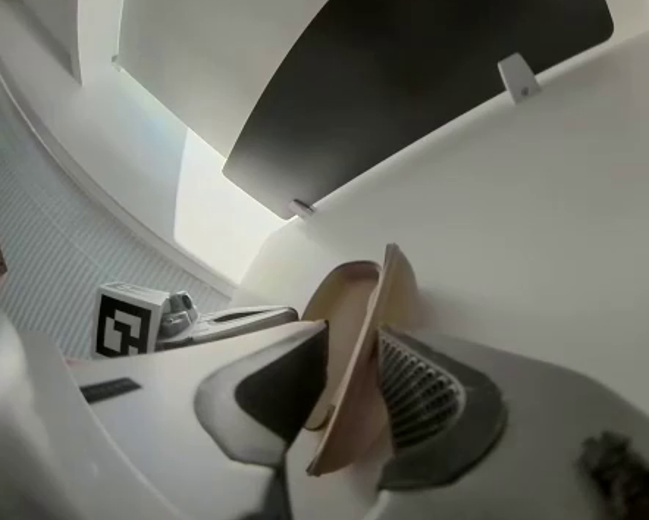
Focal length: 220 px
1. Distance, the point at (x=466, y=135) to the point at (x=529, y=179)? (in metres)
Approximately 0.139 metres
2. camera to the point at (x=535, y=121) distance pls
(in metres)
Approximately 0.148 metres
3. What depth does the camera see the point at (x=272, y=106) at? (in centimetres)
Approximately 32.9 centimetres
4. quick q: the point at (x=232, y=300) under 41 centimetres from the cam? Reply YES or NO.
NO
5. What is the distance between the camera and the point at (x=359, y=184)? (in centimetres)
Approximately 43.5 centimetres
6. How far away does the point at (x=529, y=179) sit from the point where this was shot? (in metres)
Approximately 0.142 metres
